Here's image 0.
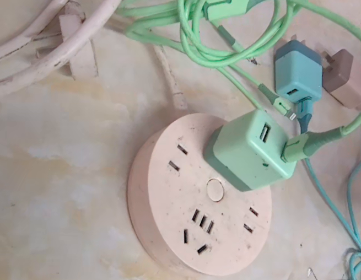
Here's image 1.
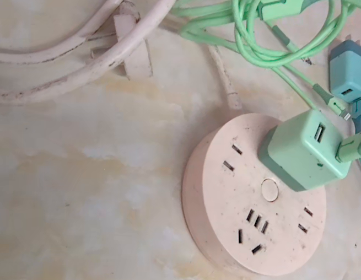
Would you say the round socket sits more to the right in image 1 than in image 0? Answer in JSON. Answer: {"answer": "yes"}
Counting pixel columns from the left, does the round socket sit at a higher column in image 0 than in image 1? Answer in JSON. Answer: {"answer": "no"}
